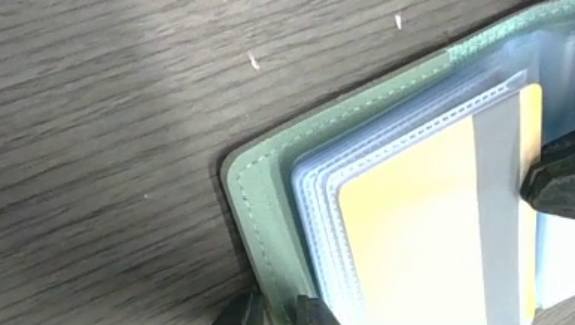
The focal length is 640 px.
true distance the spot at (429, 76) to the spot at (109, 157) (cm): 7
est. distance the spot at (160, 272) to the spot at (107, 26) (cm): 5
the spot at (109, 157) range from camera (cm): 12
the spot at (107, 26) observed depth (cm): 11
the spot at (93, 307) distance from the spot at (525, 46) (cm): 11
